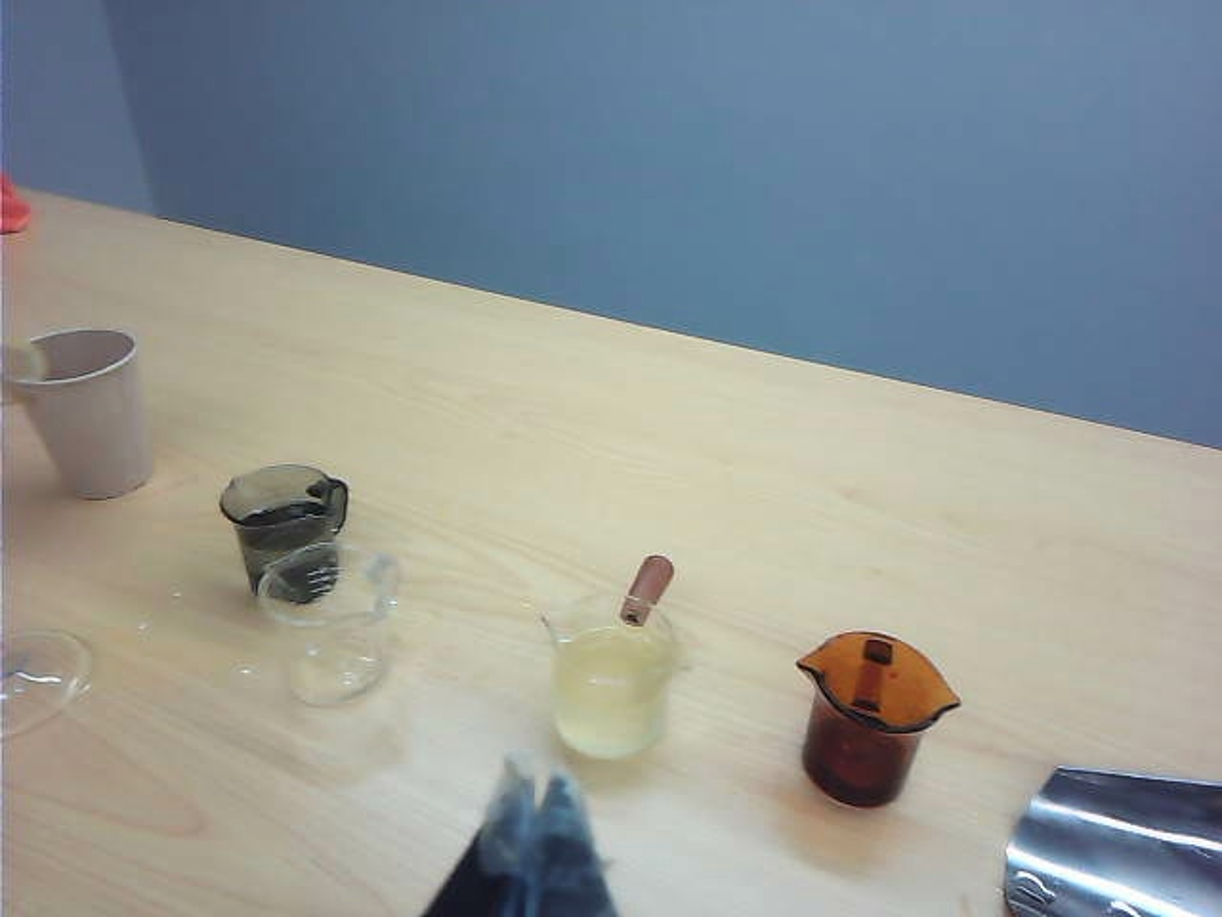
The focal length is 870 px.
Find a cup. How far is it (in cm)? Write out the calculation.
Position in the image: (83, 402)
Opposite edges: (66, 330), (89, 497)
Size in pixels = sqrt((89 - 66)^2 + (497 - 330)^2) = 169 px
Actual size ≈ 10.9 cm
Depth = focal length * actual size / size in pixels = 870 * 10.9 / 169 = 56.1 cm
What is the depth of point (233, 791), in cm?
40.0
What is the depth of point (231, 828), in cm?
38.6
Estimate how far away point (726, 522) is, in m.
0.59
